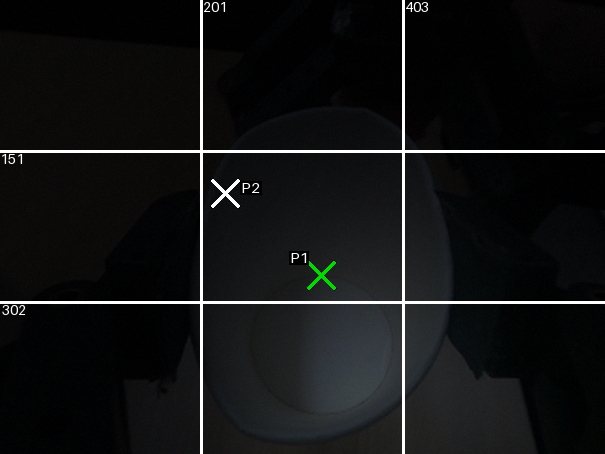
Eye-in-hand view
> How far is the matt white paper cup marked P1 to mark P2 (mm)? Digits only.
56
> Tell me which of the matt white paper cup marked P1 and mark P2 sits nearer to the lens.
mark P2
